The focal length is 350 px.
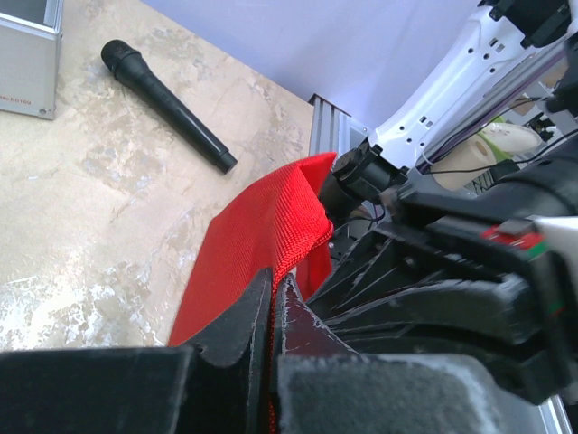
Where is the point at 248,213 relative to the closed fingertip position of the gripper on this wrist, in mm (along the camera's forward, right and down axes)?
(28, -15, -27)

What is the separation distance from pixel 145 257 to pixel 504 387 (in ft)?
1.164

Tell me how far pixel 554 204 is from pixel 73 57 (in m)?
0.569

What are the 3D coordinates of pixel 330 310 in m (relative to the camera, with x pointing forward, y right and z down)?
(0.184, 0.019, 0.047)

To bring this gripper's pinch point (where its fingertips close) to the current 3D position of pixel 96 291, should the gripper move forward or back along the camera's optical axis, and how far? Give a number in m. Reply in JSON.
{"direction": "forward", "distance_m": 0.196}

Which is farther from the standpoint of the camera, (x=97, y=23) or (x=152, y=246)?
(x=97, y=23)

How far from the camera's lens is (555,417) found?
2.032 feet

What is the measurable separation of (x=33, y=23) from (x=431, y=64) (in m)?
0.640

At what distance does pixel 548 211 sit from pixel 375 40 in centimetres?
61.8

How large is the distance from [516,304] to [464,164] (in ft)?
2.502

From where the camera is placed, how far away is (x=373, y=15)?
24.75 inches

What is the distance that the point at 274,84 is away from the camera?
0.711m

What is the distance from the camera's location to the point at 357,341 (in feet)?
0.560

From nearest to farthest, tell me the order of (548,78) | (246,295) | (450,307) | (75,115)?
(246,295) < (450,307) < (75,115) < (548,78)

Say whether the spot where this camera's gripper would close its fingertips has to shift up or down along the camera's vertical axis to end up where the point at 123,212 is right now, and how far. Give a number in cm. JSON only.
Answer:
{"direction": "up", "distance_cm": 3.3}

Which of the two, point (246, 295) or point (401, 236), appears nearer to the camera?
point (246, 295)

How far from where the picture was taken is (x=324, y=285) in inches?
7.81

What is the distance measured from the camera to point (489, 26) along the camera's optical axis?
1.232 feet

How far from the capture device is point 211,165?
20.04 inches

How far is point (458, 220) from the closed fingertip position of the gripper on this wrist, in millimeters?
82

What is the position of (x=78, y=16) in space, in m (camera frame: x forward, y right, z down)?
(0.520, -0.323, -0.303)

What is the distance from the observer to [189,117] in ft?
1.604

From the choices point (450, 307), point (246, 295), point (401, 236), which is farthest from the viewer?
point (401, 236)

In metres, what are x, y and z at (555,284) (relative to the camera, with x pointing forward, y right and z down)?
(0.116, 0.087, 0.022)

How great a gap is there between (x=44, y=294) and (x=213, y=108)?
369mm

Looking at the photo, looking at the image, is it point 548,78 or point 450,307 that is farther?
point 548,78

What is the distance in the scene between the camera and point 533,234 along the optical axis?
11.7cm
